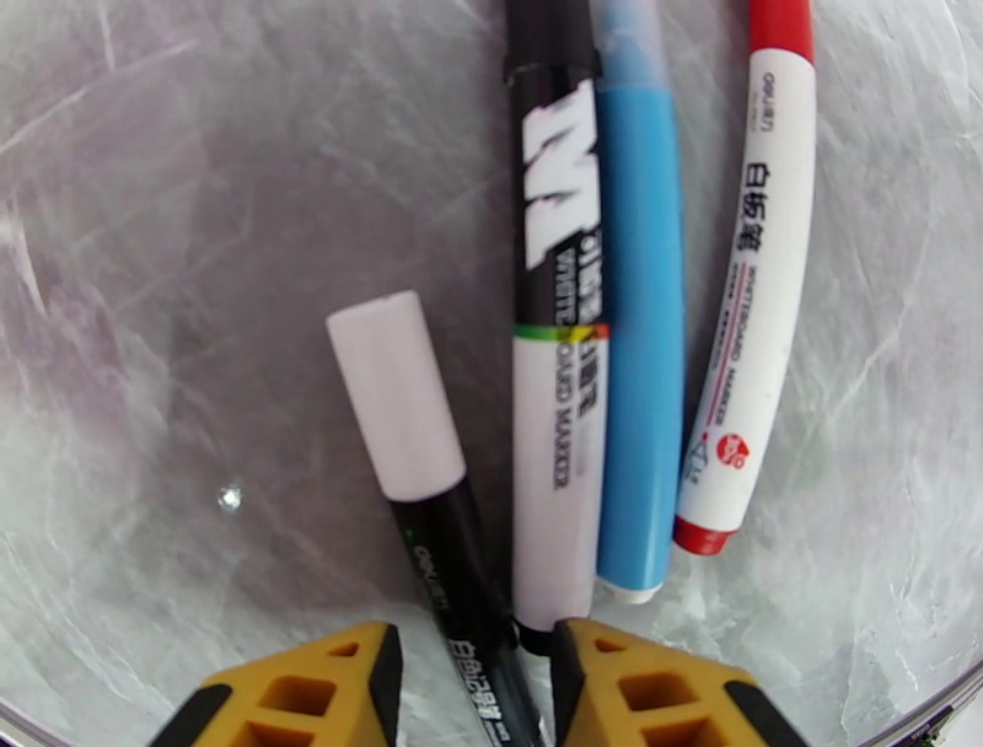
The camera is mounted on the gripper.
If you extend the line from the red cap at (698, 541) through the black pen at (380, 338) beyond the black pen at (380, 338), does it keep heading right or left horizontally?
left
Would you be wrong to say the red cap at (698, 541) is in neither the centre nor the right of the picture?
yes
Were the wrist camera rolled upside down about its lens axis, would the blue pen at (639, 146) show up to the left or right of the black pen at (380, 338)?
left
